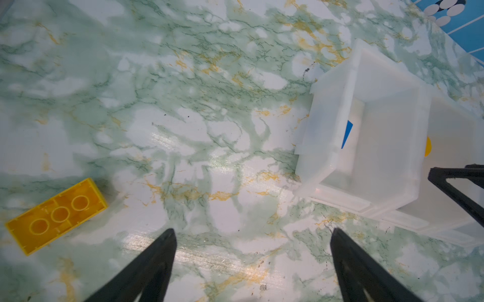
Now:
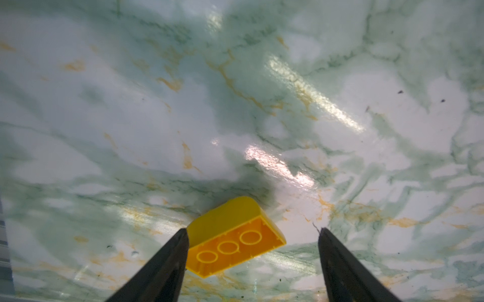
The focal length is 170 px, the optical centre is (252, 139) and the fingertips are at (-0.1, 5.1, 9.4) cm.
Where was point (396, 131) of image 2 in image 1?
[174, 132]
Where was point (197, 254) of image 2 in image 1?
[31, 224]
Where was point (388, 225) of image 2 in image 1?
[210, 200]
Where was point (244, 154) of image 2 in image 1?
[86, 155]
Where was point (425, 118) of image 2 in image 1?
[186, 125]
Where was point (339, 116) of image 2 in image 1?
[139, 128]
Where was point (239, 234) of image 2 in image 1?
[71, 200]
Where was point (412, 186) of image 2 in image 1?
[205, 164]
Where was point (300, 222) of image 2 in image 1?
[140, 208]
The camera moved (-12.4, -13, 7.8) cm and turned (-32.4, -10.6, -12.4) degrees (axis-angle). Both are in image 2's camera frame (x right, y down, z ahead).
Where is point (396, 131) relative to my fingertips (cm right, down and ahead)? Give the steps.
Match in image 1: (174, 132)
Lens distortion: small
Corrected for the turn = (174, 132) rotated by (32.4, 10.6, 12.4) degrees = (212, 9)
Parallax in x = 212 - 396 = -184 px
Pixels from centre = 212 - 252 = -40 px
Depth = (focal length * move right - pixels from centre * move ahead) / parallax = (170 * (-12.4) - (-40) * 7.8) / (-184) = (-2108 - (-312)) / (-184) = -1796 / (-184) = 9.8 cm
Right of the camera = (x - centre x) * depth / focal length = (396 - 252) * 9.8 / 170 = 8.3 cm
Down from the camera = (y - centre y) * depth / focal length = (131 - 139) * 9.8 / 170 = -0.5 cm
From the fingertips = (right, down, depth) - fingertips = (8.3, -0.5, 9.8) - (-0.1, 5.1, 9.4) = (8.4, -5.6, 0.4) cm
Between the fingers? no
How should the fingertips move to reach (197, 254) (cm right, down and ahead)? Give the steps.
Match in image 1: (31, 224)
Lens distortion: small
Corrected for the turn = (31, 224) rotated by (32.4, 10.6, 12.4) degrees = (103, 81)
Parallax in y = 81 - 254 = -173 px
Pixels from centre = 81 - 139 = -58 px
Depth = (focal length * move down - pixels from centre * move ahead) / parallax = (170 * (-13) - (-58) * 7.8) / (-173) = (-2210 - (-452.4)) / (-173) = -1757.6 / (-173) = 10.2 cm
Right of the camera ≈ -3.3 cm
Down from the camera ≈ 6.5 cm
From the fingertips = (right, down, depth) - fingertips = (-3.3, 6.5, 10.2) - (-0.1, 5.1, 9.4) = (-3.2, 1.4, 0.8) cm
Between the fingers? maybe
